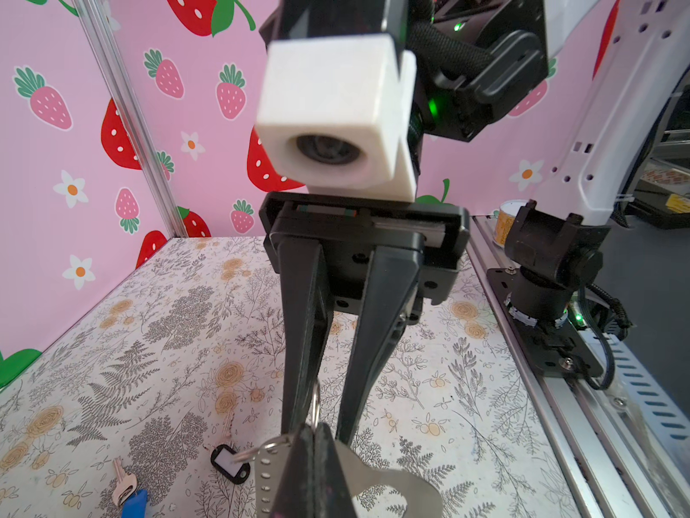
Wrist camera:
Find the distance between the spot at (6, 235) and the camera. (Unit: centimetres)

It's 40.6 centimetres away.

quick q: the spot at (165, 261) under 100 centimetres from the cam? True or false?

true

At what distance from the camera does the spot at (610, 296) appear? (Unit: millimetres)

The spot at (610, 296) sits about 474 millimetres away.

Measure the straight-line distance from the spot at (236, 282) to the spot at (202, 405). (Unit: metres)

That's roughly 0.249 metres.

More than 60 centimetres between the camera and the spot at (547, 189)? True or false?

false

